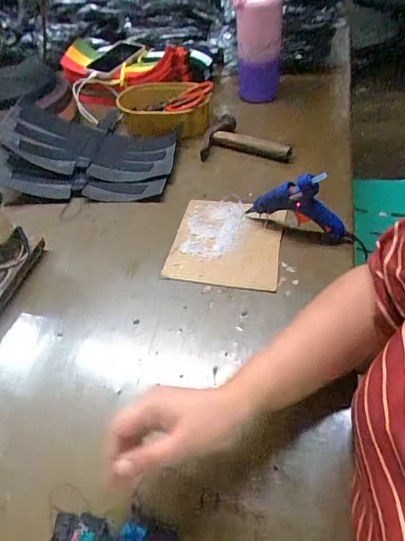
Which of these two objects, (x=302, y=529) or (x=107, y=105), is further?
(x=107, y=105)

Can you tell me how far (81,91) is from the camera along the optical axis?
3.034 ft

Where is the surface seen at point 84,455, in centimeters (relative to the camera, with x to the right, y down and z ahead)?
(-12.1, 18.9, 42.3)

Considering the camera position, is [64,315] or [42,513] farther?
[64,315]

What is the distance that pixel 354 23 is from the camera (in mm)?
981

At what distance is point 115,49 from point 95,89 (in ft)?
0.458

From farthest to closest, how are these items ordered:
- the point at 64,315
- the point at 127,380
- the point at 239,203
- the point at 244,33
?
1. the point at 244,33
2. the point at 239,203
3. the point at 64,315
4. the point at 127,380

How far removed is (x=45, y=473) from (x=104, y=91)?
2.563ft

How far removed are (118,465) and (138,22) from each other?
3.308ft

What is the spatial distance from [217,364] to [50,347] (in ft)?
0.698

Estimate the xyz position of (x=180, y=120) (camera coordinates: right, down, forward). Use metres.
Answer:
(-0.043, -0.290, 0.801)

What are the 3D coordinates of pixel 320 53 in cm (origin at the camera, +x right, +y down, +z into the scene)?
(27.3, -50.2, 95.9)

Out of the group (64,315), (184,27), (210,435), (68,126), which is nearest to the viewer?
(210,435)

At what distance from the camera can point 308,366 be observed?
0.389 m

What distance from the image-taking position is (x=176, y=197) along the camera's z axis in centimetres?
71.1

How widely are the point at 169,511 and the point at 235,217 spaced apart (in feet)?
1.334

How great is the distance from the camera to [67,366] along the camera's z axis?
50.1 cm

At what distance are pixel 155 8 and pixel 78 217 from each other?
610mm

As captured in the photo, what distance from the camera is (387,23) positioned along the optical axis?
1065mm

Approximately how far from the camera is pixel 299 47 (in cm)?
90.5

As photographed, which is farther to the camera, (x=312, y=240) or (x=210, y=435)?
(x=312, y=240)

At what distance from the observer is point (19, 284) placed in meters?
0.573

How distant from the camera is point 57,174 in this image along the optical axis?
2.398ft
